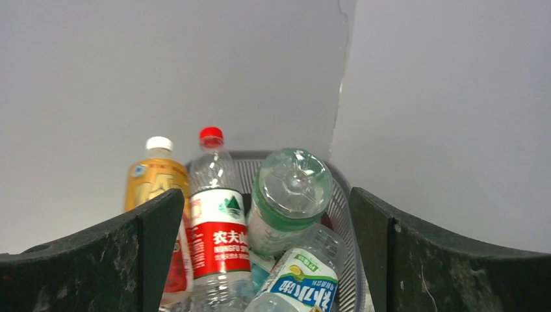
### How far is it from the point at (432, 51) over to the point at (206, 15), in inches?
10.7

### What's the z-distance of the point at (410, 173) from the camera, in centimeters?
44.4

